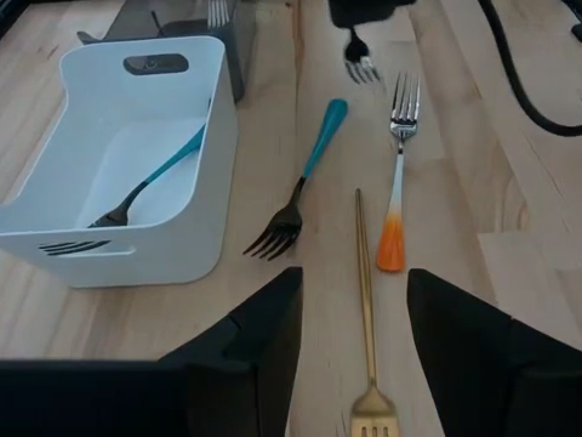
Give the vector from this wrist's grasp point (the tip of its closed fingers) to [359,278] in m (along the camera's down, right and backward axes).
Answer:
(0.023, 0.029, -0.168)

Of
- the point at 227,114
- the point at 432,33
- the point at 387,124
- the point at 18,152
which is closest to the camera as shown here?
the point at 227,114

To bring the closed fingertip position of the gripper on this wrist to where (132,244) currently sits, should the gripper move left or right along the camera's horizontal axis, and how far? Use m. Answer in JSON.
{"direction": "left", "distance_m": 0.113}

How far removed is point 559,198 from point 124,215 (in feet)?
1.113

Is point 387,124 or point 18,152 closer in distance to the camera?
point 387,124

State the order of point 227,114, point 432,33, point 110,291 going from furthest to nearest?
point 432,33
point 227,114
point 110,291

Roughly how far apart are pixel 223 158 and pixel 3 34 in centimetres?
45.0

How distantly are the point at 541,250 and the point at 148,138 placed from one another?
0.352m

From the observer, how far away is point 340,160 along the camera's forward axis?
13.59 inches

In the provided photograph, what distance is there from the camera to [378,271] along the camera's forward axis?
27.8 cm

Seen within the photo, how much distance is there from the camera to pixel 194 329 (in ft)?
0.889

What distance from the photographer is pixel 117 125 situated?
395 mm

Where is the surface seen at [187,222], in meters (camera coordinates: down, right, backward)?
(0.003, -0.060, -0.238)

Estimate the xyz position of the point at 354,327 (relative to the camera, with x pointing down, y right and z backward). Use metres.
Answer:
(0.072, 0.042, -0.257)

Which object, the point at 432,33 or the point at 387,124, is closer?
the point at 387,124

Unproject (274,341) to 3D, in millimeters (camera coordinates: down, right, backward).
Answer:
(22, -3, -70)

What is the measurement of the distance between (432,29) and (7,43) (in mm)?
534

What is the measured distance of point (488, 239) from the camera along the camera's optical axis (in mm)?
280

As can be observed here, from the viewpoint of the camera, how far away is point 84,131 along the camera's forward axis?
1.174 feet

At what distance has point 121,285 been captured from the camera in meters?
0.293

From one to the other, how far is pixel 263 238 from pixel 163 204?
9.3 cm

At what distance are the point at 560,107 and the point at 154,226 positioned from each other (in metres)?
0.374

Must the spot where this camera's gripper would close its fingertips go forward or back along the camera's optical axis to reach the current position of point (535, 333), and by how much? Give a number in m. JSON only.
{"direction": "back", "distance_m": 0.043}

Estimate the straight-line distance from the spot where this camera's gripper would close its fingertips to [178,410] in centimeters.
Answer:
7.8

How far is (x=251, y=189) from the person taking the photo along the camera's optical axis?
0.338 metres

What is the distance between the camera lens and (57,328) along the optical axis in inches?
11.23
